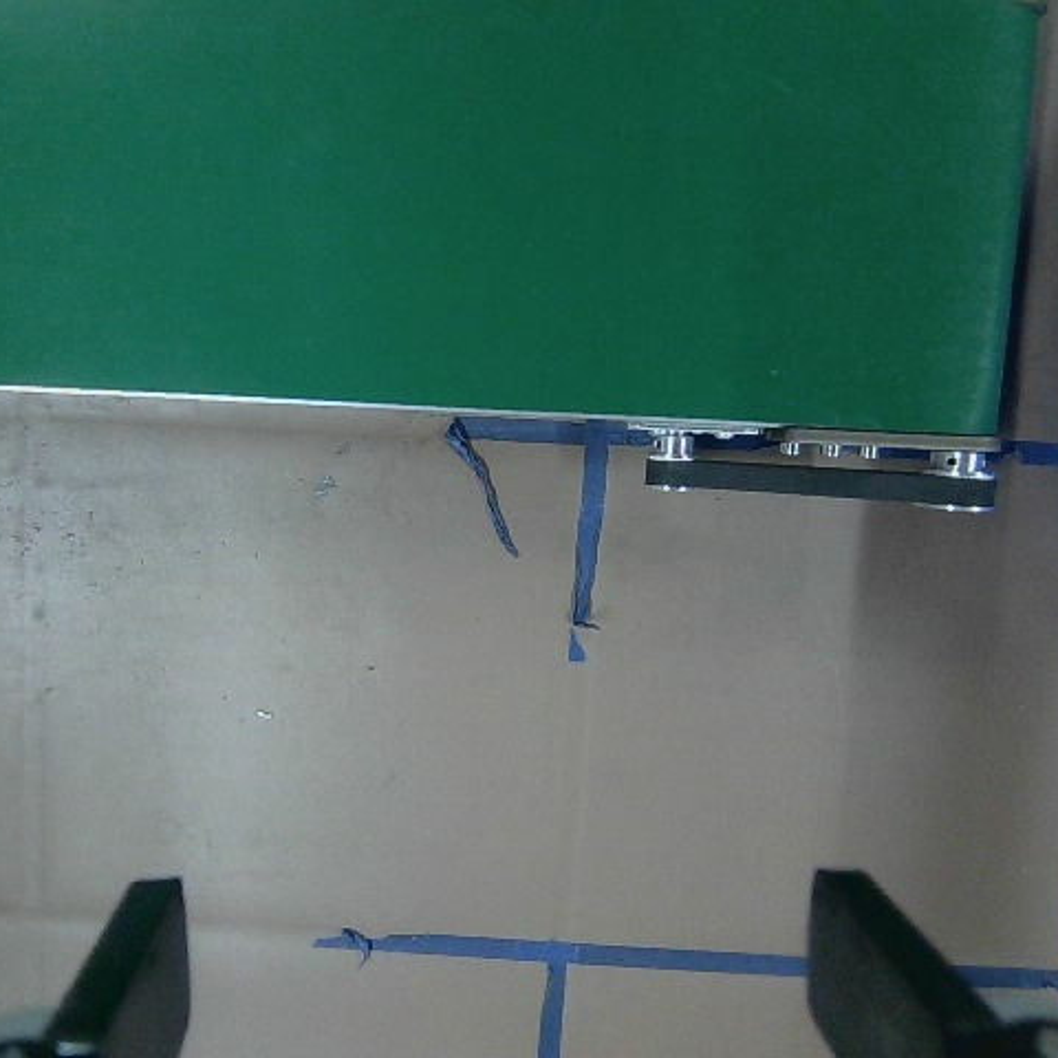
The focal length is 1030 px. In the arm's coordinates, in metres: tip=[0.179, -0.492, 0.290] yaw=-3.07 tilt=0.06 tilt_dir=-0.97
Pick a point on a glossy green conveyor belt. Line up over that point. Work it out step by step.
Glossy green conveyor belt: at (737, 210)
Spot straight below the gripper: (468, 620)
Error right in the image ≈ 0.099 m
Error up in the image ≈ 0.157 m
Image right, in the arm's axes = (cos(yaw), sin(yaw)) = (cos(-3.07), sin(-3.07)) = (-0.997, -0.072)
Image up, in the arm's axes = (-sin(yaw), cos(yaw)) = (0.072, -0.997)
Move = error right · image right + error up · image up = 0.099 · (-0.997, -0.072) + 0.157 · (0.072, -0.997) = (-0.087, -0.164) m
New position = tip + move = (0.179, -0.492) + (-0.087, -0.164) = (0.092, -0.656) m
Distance to move = √((-0.087)² + (-0.164)²) = 0.186 m
Lined up before the move (within 0.02 m)? 0.186 ≥ 0.02, so no
